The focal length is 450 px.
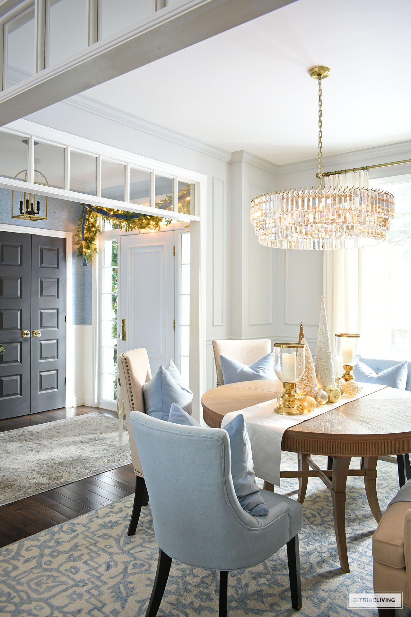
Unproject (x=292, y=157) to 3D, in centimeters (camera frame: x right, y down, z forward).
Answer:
(93, -162, 488)

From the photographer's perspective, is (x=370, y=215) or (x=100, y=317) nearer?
(x=370, y=215)

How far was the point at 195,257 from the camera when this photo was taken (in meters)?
4.47

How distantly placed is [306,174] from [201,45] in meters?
2.60

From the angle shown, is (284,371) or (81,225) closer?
(284,371)

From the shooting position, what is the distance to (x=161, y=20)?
4.38ft

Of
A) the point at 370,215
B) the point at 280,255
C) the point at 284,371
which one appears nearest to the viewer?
the point at 284,371

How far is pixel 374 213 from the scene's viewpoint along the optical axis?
282 centimetres

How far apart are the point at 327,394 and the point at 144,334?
3.15 meters

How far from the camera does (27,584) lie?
212 cm

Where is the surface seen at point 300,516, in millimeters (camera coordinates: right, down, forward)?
(404, 888, 1940)

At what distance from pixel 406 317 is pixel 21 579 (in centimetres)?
380

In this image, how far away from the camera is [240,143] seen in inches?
176

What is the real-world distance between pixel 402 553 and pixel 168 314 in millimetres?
3771

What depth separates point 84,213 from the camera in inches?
202

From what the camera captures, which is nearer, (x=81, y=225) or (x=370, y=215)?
(x=370, y=215)

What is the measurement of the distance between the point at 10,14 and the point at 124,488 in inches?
114

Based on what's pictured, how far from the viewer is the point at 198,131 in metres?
4.14

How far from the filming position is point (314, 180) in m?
4.94

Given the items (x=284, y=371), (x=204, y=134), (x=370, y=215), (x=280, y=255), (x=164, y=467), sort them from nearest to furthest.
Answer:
(x=164, y=467), (x=284, y=371), (x=370, y=215), (x=204, y=134), (x=280, y=255)

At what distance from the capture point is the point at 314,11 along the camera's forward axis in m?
2.35

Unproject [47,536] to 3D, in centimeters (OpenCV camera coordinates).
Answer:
(-90, 129, 258)

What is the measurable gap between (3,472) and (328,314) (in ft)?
10.9
